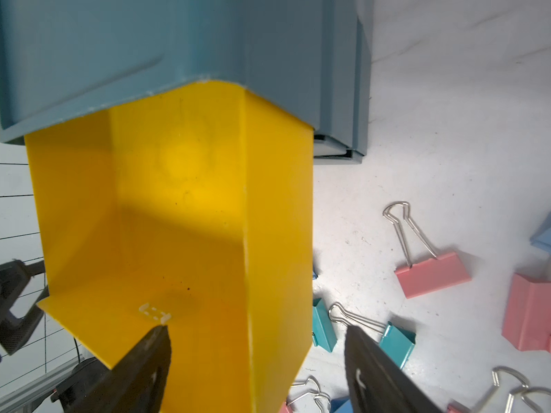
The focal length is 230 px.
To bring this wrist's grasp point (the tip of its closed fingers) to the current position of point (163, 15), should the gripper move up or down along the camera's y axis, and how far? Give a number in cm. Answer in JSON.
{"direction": "up", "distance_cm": 9.4}

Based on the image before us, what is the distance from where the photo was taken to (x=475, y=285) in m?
0.21

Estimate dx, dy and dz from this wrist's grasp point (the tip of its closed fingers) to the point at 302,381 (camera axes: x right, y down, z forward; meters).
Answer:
(0.040, 0.159, 0.206)

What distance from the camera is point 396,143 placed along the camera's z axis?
230 mm

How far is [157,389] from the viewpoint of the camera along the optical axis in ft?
0.26

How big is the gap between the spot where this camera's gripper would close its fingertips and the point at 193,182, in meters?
0.10

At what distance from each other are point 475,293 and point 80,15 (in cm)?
30.7

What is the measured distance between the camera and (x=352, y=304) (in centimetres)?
26.3

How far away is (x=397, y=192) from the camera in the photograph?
0.767 ft

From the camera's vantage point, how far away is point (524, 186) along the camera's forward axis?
0.638 ft

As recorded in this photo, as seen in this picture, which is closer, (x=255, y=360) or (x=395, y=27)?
(x=255, y=360)

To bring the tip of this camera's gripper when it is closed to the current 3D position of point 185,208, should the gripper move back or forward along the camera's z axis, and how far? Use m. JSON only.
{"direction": "forward", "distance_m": 0.066}

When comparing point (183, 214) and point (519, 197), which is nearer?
point (183, 214)

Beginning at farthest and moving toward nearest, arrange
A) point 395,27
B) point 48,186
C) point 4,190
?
point 4,190
point 395,27
point 48,186

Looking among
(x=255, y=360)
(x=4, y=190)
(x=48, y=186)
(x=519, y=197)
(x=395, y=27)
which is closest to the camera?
(x=255, y=360)

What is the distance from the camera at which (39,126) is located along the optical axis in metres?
0.10

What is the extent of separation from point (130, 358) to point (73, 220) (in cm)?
15.6

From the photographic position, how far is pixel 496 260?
0.675 feet

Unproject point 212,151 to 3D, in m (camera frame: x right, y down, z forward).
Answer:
(-0.041, -0.033, 0.144)

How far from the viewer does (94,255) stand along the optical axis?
184mm

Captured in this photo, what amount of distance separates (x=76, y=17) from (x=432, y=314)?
1.013ft

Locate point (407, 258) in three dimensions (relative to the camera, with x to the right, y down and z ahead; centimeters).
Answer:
(12.4, 4.6, 23.0)

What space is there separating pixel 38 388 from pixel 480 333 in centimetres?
92.4

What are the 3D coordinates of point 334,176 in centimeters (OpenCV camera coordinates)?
(6.3, -3.0, 26.0)

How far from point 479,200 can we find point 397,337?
13.6 centimetres

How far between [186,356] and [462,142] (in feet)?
0.84

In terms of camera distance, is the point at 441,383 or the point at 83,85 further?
the point at 441,383
